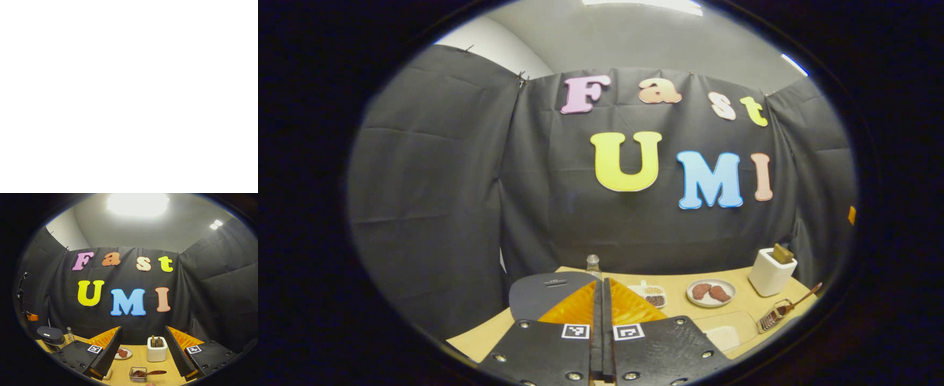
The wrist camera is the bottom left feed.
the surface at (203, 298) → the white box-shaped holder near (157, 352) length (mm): 783
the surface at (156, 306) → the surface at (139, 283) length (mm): 358
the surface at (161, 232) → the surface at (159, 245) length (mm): 566
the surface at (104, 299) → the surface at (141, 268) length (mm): 621
